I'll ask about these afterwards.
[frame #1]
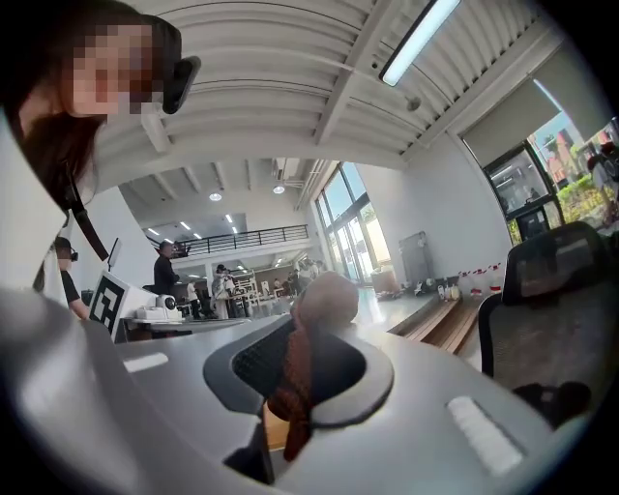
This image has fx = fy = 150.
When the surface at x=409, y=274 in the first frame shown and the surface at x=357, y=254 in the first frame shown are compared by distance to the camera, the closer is the surface at x=409, y=274 in the first frame shown.
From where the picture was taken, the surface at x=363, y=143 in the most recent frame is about 2.00m away.
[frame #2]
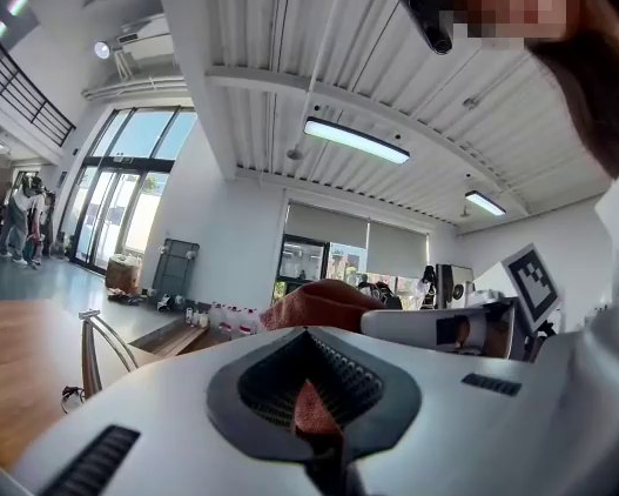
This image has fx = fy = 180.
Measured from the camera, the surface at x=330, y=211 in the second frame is 3.58m away.
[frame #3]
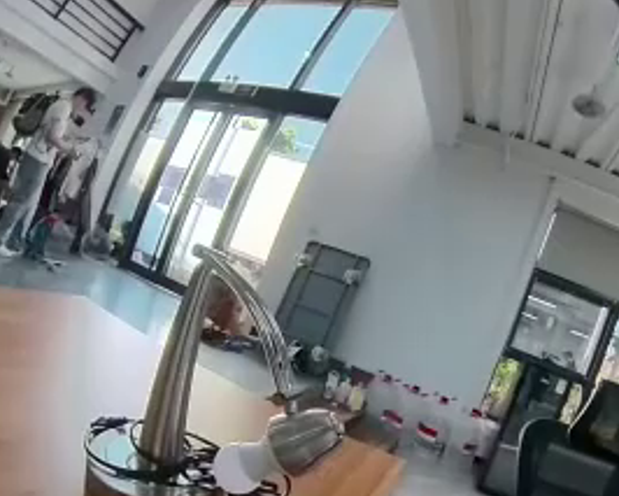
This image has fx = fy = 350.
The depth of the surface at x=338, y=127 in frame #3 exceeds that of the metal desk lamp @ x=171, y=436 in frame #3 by 3.46m.
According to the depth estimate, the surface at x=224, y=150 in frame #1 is 1.38m from the camera.
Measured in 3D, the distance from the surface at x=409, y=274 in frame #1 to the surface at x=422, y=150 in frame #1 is 2.42m.
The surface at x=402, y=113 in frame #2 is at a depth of 1.51m.
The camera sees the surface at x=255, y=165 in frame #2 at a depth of 2.88m.
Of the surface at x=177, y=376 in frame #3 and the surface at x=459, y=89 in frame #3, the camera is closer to the surface at x=177, y=376 in frame #3.
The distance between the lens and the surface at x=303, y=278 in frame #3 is 3.38m.
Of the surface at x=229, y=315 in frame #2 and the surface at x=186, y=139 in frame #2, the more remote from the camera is the surface at x=186, y=139 in frame #2.
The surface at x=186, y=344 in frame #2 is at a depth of 1.54m.
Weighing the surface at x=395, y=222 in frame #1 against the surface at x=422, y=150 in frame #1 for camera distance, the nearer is the surface at x=422, y=150 in frame #1.
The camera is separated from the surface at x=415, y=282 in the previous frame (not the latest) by 3.71m.
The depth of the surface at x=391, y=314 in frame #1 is 1.84m.
